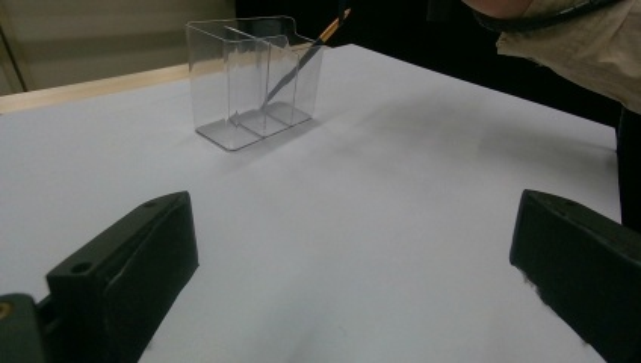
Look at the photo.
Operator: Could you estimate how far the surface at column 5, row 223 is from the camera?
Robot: roughly 8.2in
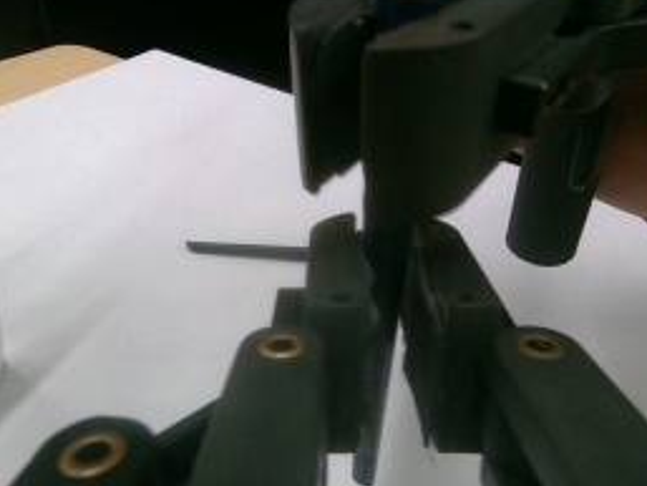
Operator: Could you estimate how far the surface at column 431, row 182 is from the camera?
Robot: roughly 2.6in
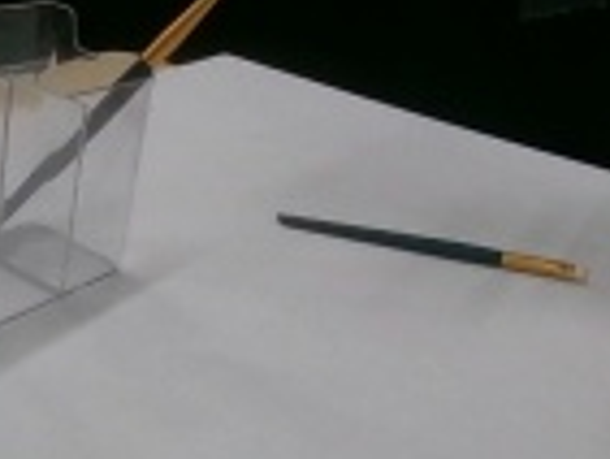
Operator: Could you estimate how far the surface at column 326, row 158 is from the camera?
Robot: roughly 23.2in
